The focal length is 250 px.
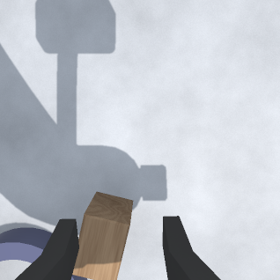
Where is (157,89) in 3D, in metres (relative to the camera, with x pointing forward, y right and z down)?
(0.203, 0.014, -0.041)

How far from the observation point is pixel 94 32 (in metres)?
0.20

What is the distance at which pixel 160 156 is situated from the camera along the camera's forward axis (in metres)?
0.21

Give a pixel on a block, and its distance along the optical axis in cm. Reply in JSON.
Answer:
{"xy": [103, 238], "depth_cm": 17.3}

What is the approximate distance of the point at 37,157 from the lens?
0.21 meters

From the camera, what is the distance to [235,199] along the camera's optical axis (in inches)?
8.46

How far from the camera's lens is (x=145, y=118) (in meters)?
0.21

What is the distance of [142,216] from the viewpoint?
0.717ft

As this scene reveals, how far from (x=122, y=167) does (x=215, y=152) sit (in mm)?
79

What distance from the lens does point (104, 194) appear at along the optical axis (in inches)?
8.40

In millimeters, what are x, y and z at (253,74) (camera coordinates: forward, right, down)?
(199, 90, -53)

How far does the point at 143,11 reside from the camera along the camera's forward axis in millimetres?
194
